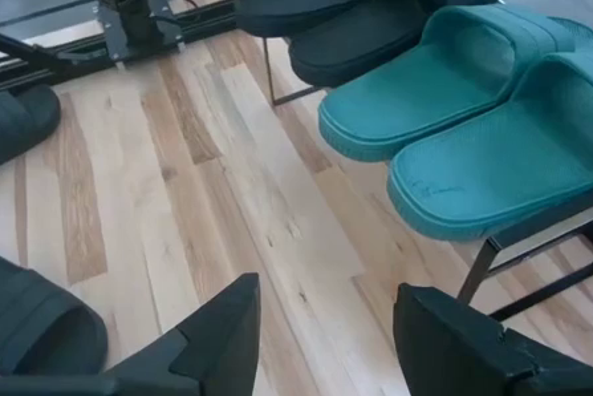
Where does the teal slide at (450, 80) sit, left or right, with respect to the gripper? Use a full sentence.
Relative to my fingers, the teal slide at (450, 80) is on my right.
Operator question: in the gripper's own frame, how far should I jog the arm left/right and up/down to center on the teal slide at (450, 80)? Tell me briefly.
It's 5.0 in to the right and 1.3 in up.
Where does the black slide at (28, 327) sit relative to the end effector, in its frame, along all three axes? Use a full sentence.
Relative to the jaws and in their own frame, the black slide at (28, 327) is 9.8 in to the left, 7.2 in down and 9.3 in forward.
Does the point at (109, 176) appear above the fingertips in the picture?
Yes.
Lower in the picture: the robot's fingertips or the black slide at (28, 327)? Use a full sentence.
In the picture, the black slide at (28, 327) appears lower than the robot's fingertips.
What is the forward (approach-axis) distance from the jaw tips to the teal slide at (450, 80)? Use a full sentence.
Along where the gripper points, the separation between its tips and the teal slide at (450, 80) is 11.2 in.
